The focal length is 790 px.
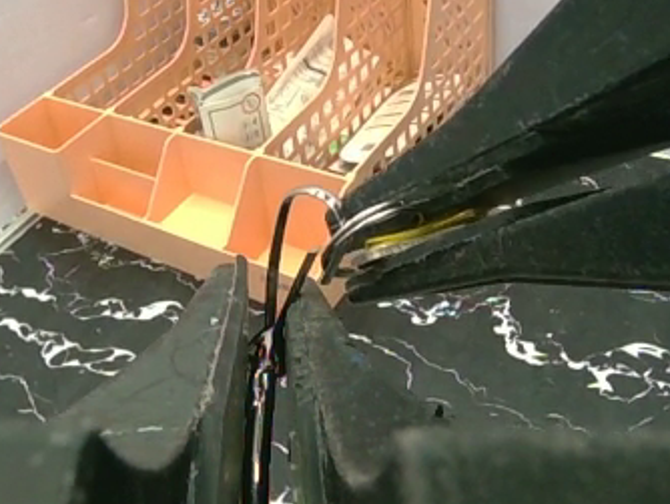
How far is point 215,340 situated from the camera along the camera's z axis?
0.353 ft

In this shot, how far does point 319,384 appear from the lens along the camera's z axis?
0.305 feet

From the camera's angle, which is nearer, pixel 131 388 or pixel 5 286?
pixel 131 388

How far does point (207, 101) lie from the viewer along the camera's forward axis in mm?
597

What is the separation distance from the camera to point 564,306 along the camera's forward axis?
56.4 cm

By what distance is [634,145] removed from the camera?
0.119 metres

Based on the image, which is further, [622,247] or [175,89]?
[175,89]

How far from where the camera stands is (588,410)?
50.1cm

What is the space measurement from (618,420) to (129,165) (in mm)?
424

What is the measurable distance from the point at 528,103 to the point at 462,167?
0.015 meters

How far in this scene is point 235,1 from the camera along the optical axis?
2.489 ft

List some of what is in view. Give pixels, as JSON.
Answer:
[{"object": "keyring", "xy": [301, 233]}]

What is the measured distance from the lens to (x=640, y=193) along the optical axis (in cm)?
9.5

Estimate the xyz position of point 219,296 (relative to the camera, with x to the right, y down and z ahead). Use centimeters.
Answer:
(-1.9, 0.7, 13.0)

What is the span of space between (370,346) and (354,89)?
9.42 inches

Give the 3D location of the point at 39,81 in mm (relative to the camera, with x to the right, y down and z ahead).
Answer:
(-278, -160, 710)

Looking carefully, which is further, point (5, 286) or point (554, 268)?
point (5, 286)

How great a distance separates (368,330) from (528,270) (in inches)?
18.01
